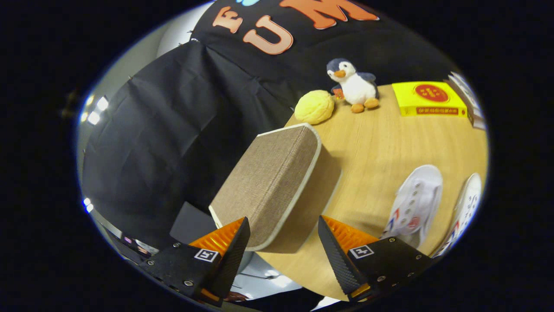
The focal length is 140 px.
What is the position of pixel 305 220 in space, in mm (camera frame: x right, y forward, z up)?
(51, 279, -145)

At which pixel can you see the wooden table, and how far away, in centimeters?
[381,143], 31.0 centimeters

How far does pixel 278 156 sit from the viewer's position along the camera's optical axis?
10.28 inches

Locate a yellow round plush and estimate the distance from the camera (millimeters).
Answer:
(314,106), 482 millimeters

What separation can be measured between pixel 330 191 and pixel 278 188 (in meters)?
0.171

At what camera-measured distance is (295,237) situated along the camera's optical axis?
0.863 ft

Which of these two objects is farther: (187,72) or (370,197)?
(187,72)

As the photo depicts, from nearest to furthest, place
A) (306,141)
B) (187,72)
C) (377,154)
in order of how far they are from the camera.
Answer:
(306,141) < (377,154) < (187,72)

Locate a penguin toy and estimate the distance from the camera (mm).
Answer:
[352,85], 371 mm

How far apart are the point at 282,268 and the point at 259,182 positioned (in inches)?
11.35

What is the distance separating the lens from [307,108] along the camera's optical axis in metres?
0.500

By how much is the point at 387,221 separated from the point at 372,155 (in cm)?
19.5

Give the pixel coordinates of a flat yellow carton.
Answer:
(428, 99)

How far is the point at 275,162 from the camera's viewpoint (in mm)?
256

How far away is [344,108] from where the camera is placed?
0.501 m

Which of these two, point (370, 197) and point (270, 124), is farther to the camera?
point (270, 124)

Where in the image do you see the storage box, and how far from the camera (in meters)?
[277,182], 0.220 meters

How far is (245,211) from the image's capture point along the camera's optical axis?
22.3 cm

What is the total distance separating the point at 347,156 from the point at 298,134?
0.645 feet

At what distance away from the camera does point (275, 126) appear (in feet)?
3.525

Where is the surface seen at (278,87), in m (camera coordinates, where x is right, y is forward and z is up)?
(-0.022, 0.923, 0.634)

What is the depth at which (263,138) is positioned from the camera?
1.225 feet
